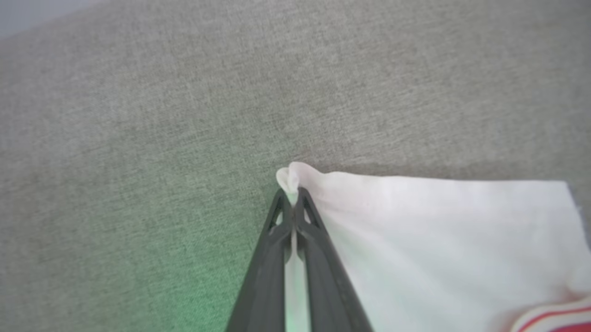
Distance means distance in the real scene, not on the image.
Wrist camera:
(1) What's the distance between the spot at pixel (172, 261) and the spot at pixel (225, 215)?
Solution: about 3 cm
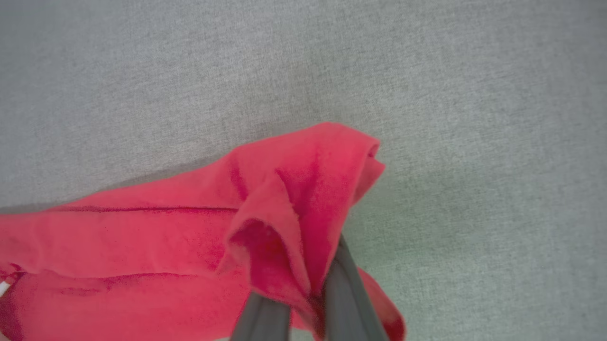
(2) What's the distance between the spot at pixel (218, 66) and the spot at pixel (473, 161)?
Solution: about 17 cm
